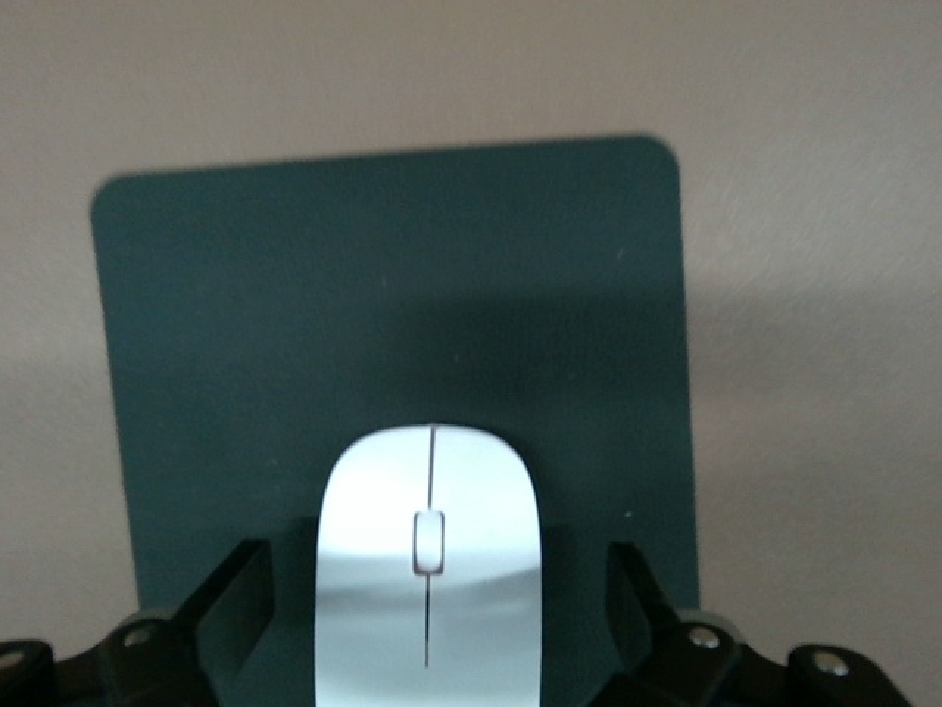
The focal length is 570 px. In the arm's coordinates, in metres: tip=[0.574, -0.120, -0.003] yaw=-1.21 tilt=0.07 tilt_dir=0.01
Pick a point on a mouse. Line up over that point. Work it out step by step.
Mouse: at (427, 567)
Spot straight below the gripper: (439, 575)
Gap right in the image ~ -0.002 m
Gap up in the image ~ 0.011 m
Image right, in the arm's axes = (cos(yaw), sin(yaw)) = (cos(-1.21), sin(-1.21)) = (0.353, -0.936)
Image up, in the arm's axes = (-sin(yaw), cos(yaw)) = (0.936, 0.353)
Move = gap right * image right + gap up * image up = -0.002 * (0.353, -0.936) + 0.011 * (0.936, 0.353) = (0.010, 0.006) m
Goal = tip + move = (0.574, -0.120) + (0.010, 0.006) = (0.584, -0.114) m
Length of the move = sqrt(0.010**2 + 0.006**2) = 0.012 m
Lined up before moving (within 0.02 m)? 0.012 < 0.02, so yes
